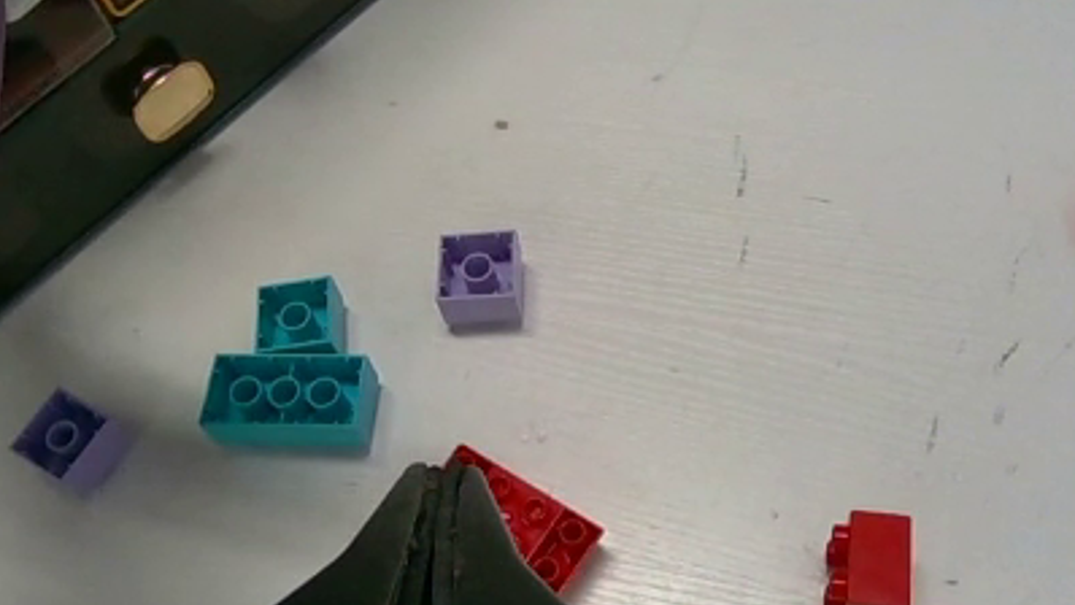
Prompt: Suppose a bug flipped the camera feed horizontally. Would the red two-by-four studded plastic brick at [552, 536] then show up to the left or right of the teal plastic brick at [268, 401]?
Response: Left.

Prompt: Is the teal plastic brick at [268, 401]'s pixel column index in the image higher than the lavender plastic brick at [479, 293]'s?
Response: No.

